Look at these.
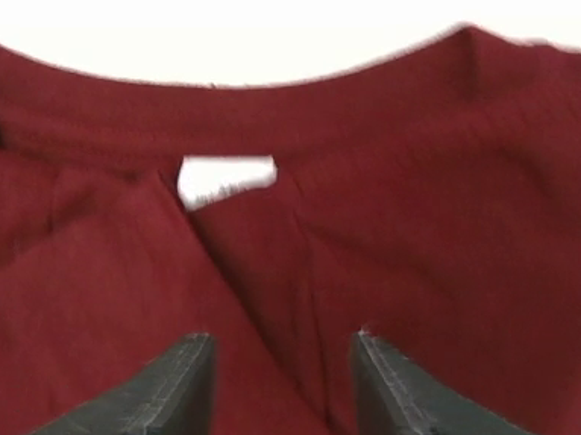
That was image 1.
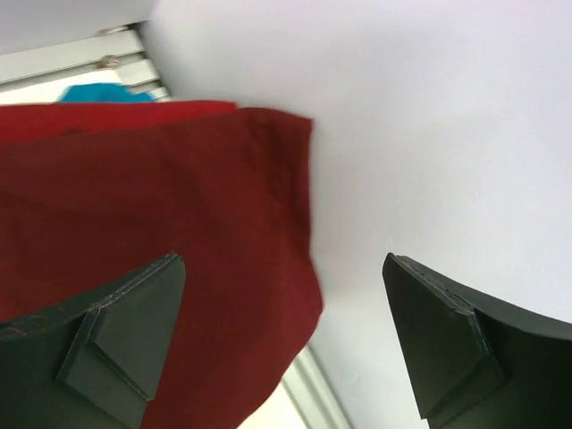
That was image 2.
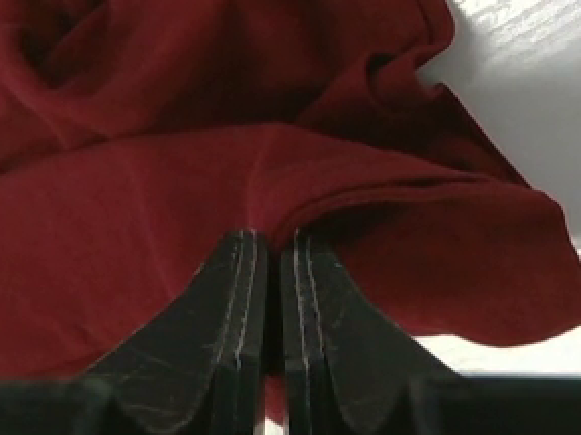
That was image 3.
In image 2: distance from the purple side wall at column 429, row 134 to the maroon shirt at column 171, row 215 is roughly 0.174 m
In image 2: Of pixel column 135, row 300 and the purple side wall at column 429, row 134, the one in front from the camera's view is pixel column 135, row 300.
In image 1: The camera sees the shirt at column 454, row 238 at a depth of 0.186 m.
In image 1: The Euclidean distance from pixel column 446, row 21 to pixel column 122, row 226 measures 0.122 m.
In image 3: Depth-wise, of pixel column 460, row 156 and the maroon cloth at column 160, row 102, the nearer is pixel column 460, row 156.
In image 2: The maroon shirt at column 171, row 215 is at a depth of 0.237 m.
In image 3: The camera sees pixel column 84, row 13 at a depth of 0.280 m.
